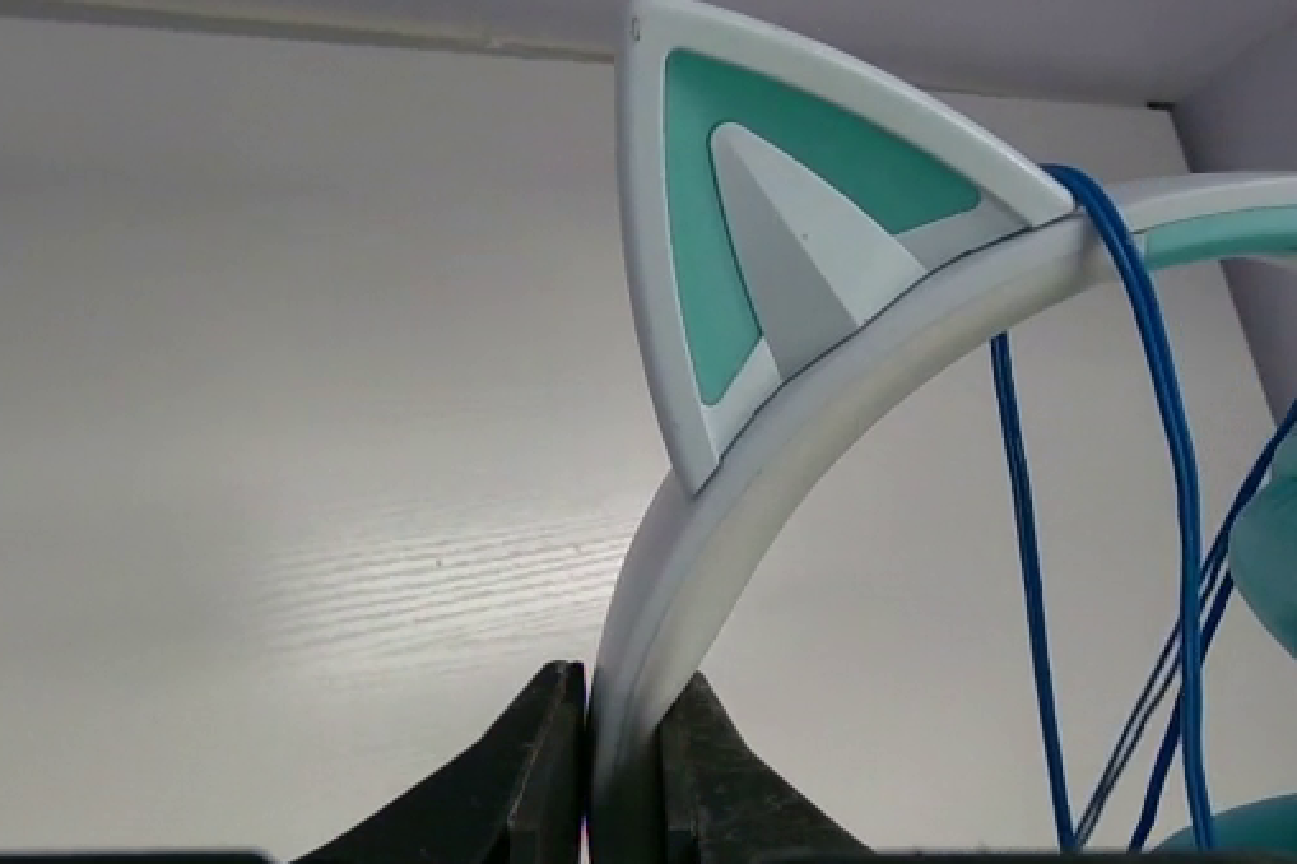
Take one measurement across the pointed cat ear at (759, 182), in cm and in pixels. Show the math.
Actual size ≈ 4.0 cm
Edges: (630, 10), (864, 323)
Apparent size = √((864 − 630)² + (323 − 10)²) = 391 px
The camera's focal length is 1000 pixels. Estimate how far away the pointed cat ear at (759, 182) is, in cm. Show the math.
Depth = focal length × actual size / apparent size = 1000 × 4.0 / 391 = 10.2 cm
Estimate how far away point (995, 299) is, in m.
0.108
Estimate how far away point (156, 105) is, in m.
0.456
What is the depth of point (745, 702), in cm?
50.1
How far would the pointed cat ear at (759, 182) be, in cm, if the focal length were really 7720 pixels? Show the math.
Depth = focal length × actual size / apparent size = 7720 × 4.0 / 391 = 79.0 cm
